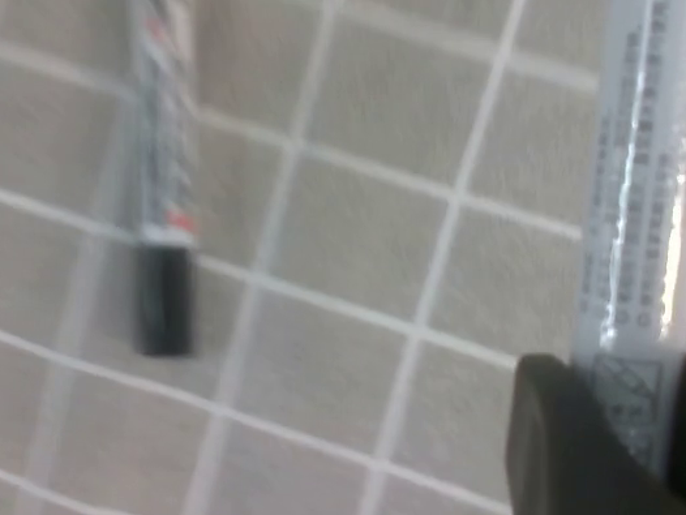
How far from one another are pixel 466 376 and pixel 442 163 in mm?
62

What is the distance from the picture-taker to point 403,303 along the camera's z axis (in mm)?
231

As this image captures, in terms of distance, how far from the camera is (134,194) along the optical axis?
23.6 centimetres

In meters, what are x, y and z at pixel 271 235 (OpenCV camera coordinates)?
(-0.021, -0.007, 0.233)

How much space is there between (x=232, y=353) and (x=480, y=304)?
7.5 cm

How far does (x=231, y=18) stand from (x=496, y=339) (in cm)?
12.2

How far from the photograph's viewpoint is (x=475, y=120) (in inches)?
9.02

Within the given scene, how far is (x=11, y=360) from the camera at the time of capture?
23.9 centimetres

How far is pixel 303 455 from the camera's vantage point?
0.769ft

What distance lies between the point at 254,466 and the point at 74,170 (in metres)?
0.104

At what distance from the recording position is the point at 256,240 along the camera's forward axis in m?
0.234

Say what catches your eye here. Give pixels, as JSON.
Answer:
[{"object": "pen", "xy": [646, 170]}]

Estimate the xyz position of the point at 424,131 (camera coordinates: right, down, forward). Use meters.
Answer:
(0.024, -0.037, 0.230)

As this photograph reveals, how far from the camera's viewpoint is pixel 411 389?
232mm

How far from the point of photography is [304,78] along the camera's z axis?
0.229m
